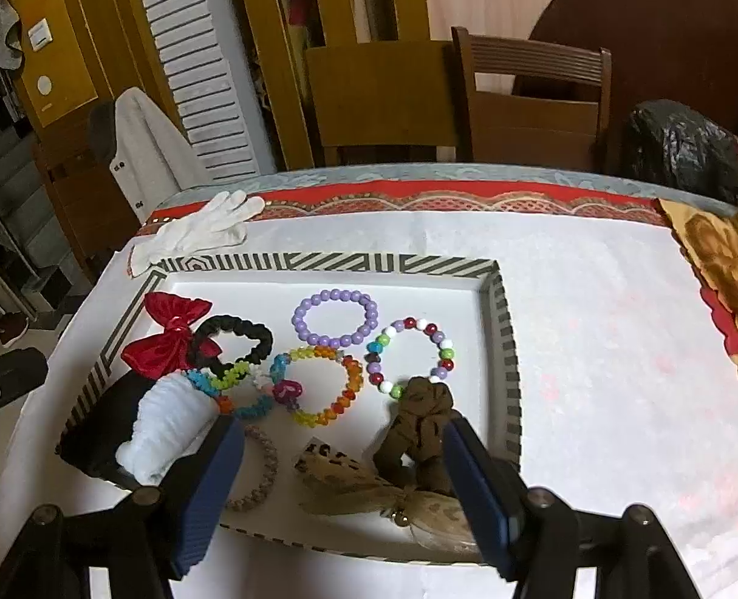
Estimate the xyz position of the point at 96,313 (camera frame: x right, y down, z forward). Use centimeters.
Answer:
(-32.3, 1.1, 35.7)

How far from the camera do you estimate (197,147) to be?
3.114 feet

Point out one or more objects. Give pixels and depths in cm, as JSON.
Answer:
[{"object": "tray", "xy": [502, 336], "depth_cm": 25.9}, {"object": "leopard-print bow", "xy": [356, 482], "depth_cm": 18.8}, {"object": "counter", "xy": [599, 287], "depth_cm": 31.5}, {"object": "red bow", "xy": [167, 336], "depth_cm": 28.5}, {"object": "brown scrunchie", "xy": [420, 427], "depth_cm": 21.6}, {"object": "white scrunchie", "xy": [164, 427], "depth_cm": 20.9}]

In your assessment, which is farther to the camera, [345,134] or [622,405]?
[345,134]

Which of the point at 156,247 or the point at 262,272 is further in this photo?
the point at 156,247

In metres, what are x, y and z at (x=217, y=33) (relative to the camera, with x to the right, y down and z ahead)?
(-0.365, -0.693, 0.711)

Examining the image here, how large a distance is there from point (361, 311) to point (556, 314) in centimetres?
17.2

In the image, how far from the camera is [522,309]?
12.02 inches

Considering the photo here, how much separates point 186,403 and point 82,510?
0.145 m

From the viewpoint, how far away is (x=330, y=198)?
0.453 metres

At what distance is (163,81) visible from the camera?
2.553 feet

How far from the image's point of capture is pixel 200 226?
431 mm

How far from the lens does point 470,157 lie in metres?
0.793

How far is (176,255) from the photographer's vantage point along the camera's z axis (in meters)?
0.395

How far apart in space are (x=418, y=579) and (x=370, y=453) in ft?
0.295

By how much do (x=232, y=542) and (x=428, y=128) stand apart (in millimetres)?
882

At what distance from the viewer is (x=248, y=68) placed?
0.907 m

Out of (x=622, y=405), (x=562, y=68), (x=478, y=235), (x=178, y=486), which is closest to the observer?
(x=178, y=486)
